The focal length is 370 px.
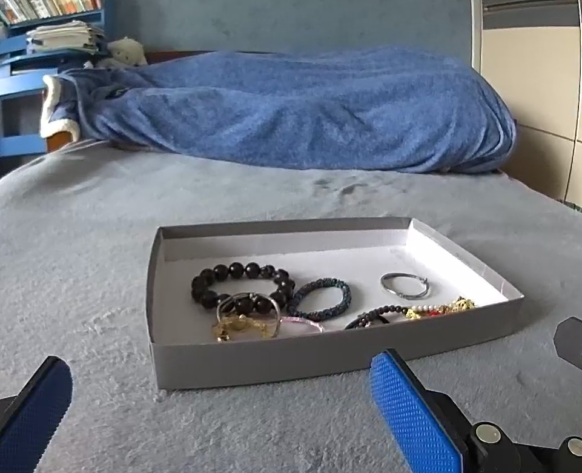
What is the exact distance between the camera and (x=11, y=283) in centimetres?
27.0

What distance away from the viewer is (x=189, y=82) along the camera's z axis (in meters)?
1.124

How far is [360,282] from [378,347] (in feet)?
0.409

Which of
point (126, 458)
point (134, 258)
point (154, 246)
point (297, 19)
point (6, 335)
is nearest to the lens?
point (126, 458)

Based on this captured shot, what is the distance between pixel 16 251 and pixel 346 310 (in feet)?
1.150

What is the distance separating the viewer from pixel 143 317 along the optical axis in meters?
0.265

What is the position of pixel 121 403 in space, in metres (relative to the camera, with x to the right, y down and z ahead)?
(-0.094, 0.096, 0.181)

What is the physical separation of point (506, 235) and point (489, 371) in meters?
0.388

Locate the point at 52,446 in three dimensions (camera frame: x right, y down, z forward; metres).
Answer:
(-0.119, 0.110, 0.141)

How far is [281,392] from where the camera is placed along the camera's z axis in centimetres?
21.0

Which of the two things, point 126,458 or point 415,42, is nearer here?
point 126,458

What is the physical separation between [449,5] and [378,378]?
2216 millimetres

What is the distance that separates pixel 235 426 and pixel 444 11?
218.9cm

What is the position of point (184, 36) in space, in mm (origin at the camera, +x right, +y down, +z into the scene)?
(-454, -941, 1506)

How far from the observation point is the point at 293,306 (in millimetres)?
295

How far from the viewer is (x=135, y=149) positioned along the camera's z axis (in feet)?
2.983

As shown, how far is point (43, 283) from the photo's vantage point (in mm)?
283

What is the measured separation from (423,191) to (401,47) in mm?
775

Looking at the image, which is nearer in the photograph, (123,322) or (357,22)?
(123,322)

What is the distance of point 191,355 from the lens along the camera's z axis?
0.621 ft

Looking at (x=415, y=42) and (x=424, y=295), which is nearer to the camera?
(x=424, y=295)

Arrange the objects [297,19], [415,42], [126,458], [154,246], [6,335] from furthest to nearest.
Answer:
[415,42] > [297,19] > [154,246] > [6,335] > [126,458]

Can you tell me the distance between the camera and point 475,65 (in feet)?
5.899
